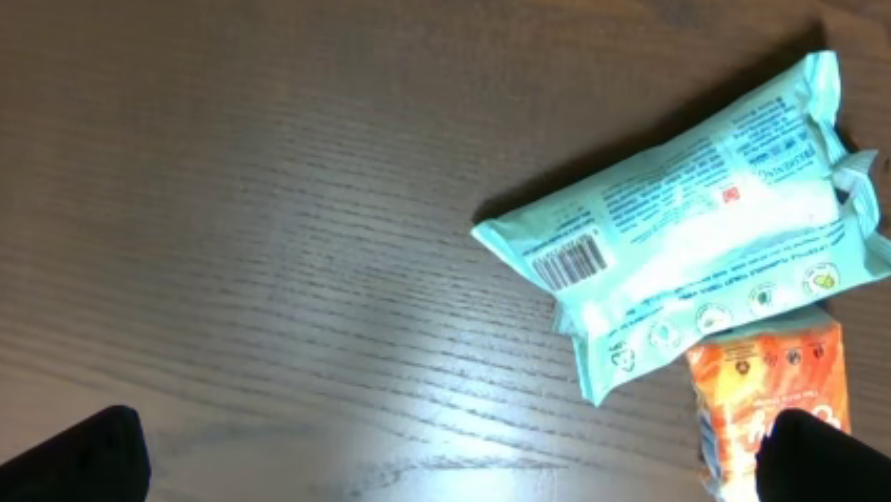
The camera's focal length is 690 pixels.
Determine the left-right offset of the green packet from the fingertips. Approximately 3.6 in right.
Depth to the green packet, please. Around 9.0 in.
